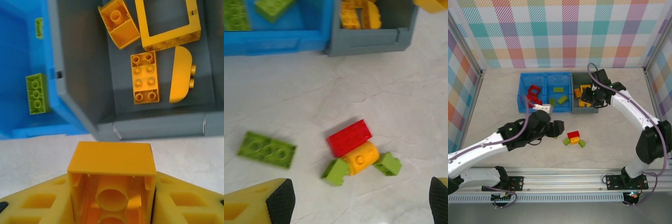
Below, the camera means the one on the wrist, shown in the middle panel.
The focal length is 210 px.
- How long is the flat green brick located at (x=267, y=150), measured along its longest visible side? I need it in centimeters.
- The longest measurement of the flat green brick located at (x=267, y=150) is around 6.2 centimeters.
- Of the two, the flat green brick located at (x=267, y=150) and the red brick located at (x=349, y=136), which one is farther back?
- For the flat green brick located at (x=267, y=150) versus the red brick located at (x=349, y=136), the deeper object is the red brick.
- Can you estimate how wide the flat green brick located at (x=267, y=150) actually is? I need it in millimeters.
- In reality, the flat green brick located at (x=267, y=150) is 31 millimeters wide.
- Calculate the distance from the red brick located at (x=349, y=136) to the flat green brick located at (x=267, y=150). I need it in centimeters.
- The estimated distance from the flat green brick located at (x=267, y=150) to the red brick located at (x=349, y=136) is 11.2 centimeters.
